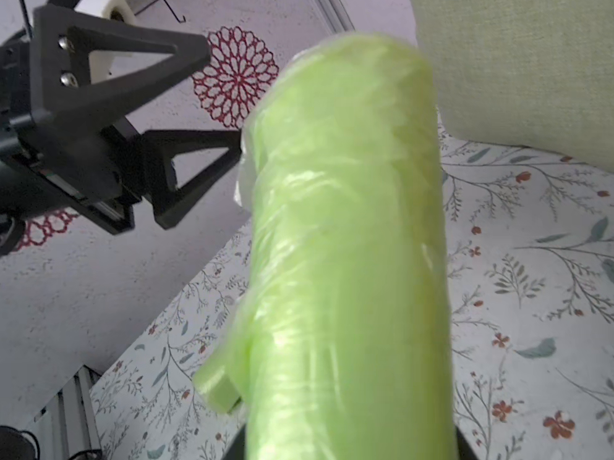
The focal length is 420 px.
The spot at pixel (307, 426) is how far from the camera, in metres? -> 0.076 metres
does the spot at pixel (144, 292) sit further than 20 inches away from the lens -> yes
